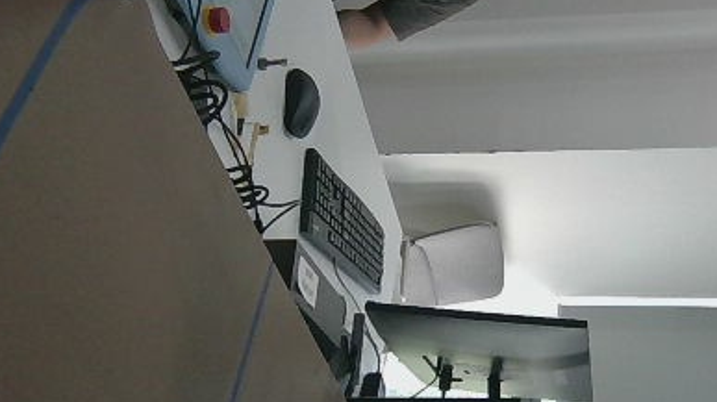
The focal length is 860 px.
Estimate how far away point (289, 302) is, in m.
1.03
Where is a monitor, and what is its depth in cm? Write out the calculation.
Position in the image: (527, 358)
Edge pixels: (388, 345), (589, 362)
Apparent span = √((589 - 388)² + (362 - 345)²) = 202 px
Actual span ≈ 31.3 cm
Depth = focal length × actual span / apparent span = 860 × 31.3 / 202 = 133.3 cm
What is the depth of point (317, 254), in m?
1.43
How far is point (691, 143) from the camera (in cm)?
244.5
